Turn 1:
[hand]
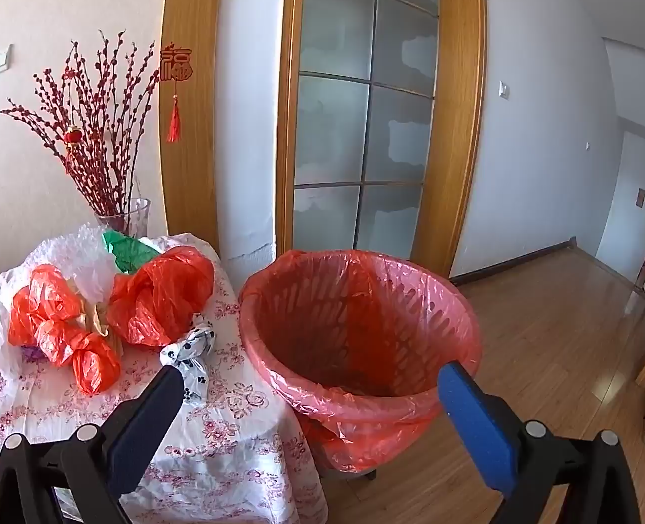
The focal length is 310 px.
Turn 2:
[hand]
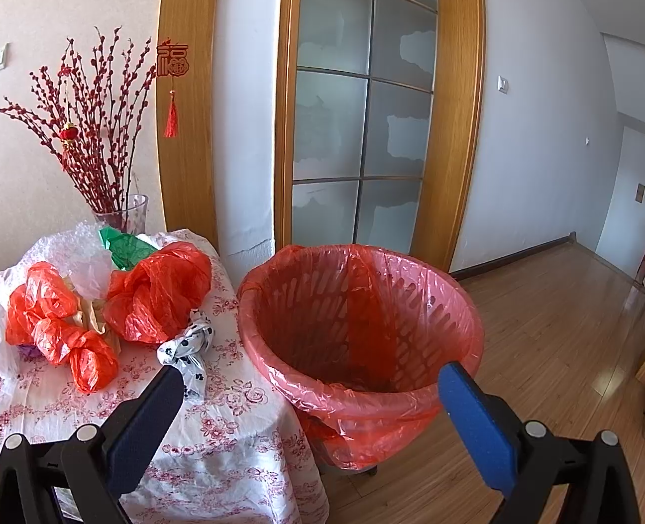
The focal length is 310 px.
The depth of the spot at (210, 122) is 0.773 meters.
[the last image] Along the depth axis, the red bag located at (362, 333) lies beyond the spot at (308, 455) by 0.230 meters.
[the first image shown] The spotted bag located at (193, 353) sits 0.248 meters from the camera.
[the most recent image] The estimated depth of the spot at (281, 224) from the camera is 1.034 meters.
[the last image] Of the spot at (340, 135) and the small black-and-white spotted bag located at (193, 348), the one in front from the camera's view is the small black-and-white spotted bag located at (193, 348).
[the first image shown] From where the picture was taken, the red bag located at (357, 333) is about 0.498 meters away.
